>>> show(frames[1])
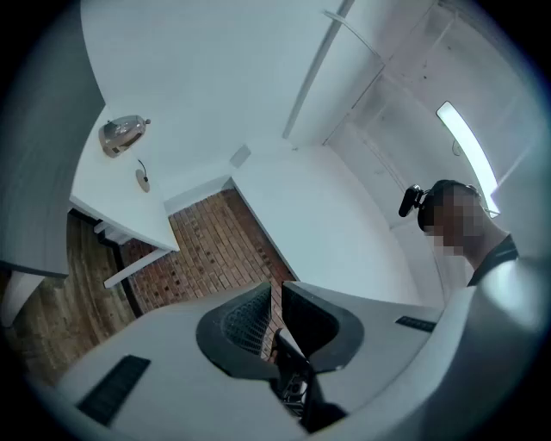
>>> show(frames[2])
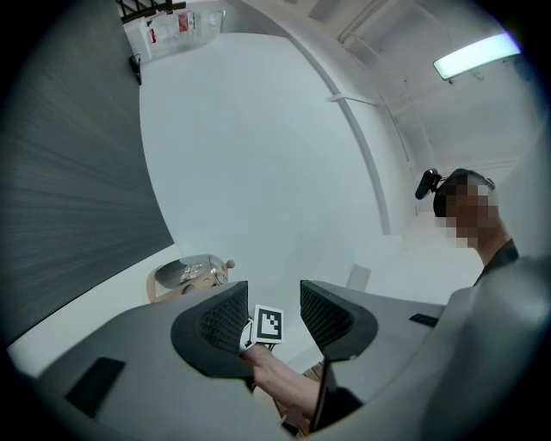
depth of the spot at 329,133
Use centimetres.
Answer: 75.8 centimetres
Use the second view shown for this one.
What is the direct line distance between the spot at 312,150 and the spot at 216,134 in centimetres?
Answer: 52.7 centimetres
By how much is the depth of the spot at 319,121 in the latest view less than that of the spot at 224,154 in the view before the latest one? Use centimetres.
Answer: 35.4 centimetres
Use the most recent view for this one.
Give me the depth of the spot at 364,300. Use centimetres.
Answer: 6.4 centimetres
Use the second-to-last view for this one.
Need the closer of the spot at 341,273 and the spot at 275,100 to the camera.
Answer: the spot at 275,100
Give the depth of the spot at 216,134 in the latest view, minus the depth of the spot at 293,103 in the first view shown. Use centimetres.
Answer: -44.4 centimetres
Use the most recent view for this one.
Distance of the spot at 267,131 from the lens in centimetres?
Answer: 60.9 centimetres
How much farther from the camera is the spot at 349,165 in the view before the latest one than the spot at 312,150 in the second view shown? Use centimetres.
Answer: 112.0 centimetres
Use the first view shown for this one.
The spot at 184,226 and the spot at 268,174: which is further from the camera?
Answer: the spot at 268,174
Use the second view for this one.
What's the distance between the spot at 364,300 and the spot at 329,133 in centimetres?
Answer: 98.8 centimetres
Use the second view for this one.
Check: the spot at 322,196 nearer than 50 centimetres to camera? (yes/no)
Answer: no
